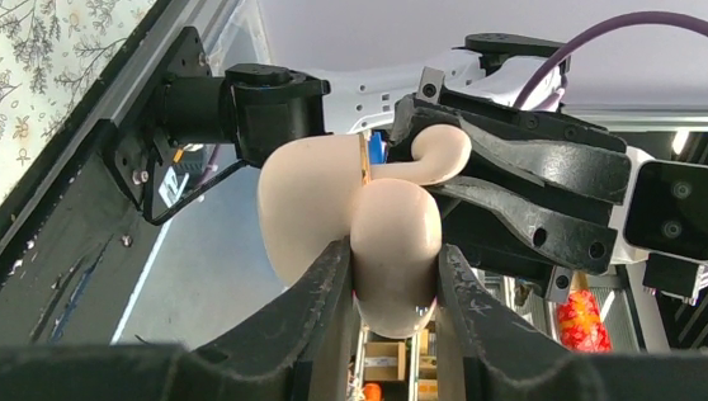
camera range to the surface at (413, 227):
5 in
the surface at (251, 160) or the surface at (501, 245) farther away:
The surface at (251, 160)
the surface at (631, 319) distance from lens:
179 in
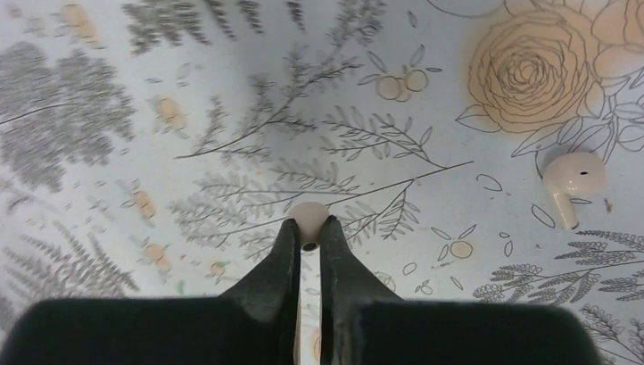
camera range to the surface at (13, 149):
9 in
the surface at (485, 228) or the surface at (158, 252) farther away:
The surface at (158, 252)
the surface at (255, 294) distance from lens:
3 in
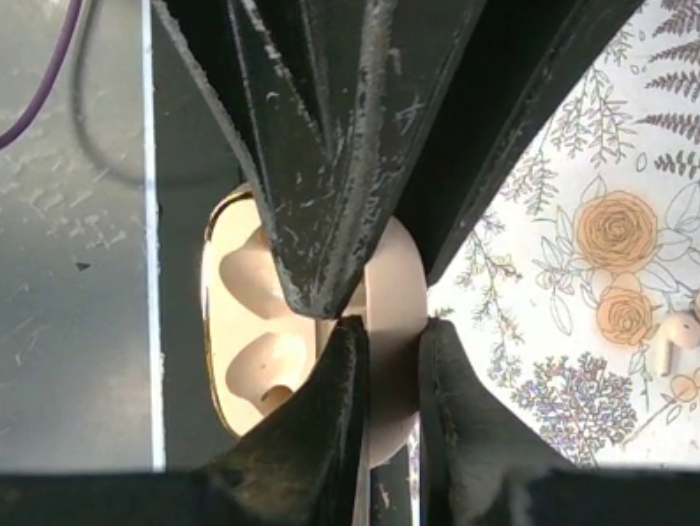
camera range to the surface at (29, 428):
20 in
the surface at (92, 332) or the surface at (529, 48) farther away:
The surface at (92, 332)
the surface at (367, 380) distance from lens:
4 in
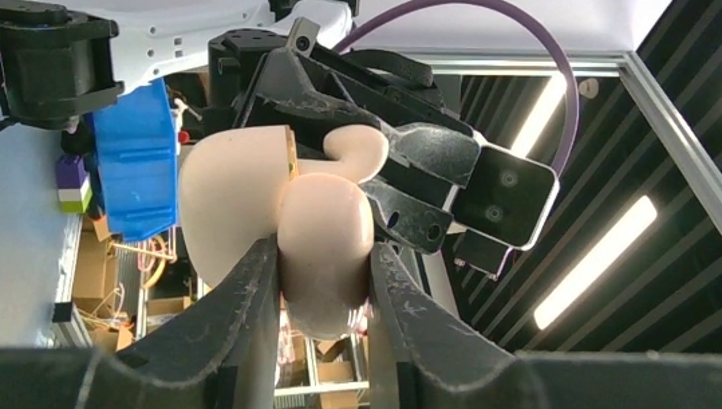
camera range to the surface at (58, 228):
32 in
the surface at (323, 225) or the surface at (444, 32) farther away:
The surface at (444, 32)
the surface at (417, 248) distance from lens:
10 in
